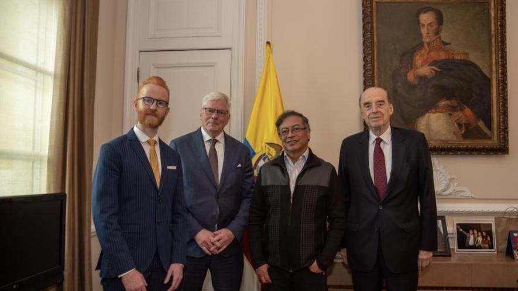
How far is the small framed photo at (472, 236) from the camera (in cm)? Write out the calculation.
Edges: (454, 236), (495, 236)
Physical size ≈ 31.5 cm
Size in the image = 495 - 454 = 41 px
Focal length ≈ 400 px
Distance = focal length · physical size / size in the image = 400 · 31.5 / 41 = 307.3 cm
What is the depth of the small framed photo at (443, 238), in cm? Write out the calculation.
Edges: (443, 215), (442, 256)
Physical size ≈ 30.8 cm
Size in the image = √((443 - 442)² + (256 - 215)²) = 41 px
Distance = focal length · physical size / size in the image = 400 · 30.8 / 41 = 300.5 cm
